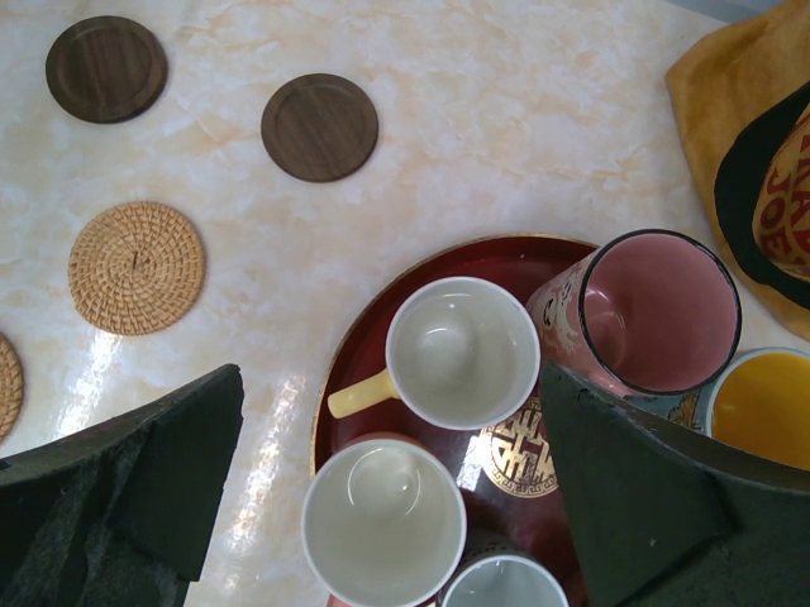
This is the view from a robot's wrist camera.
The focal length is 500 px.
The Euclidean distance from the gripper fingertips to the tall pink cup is 0.252 m.
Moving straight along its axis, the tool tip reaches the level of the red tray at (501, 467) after 0.058 m.
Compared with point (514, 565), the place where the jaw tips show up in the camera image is higher.
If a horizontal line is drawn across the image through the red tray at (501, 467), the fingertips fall above it.
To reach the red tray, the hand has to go right.
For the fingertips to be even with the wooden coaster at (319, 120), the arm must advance 0.277 m.
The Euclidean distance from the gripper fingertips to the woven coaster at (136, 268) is 0.288 m.
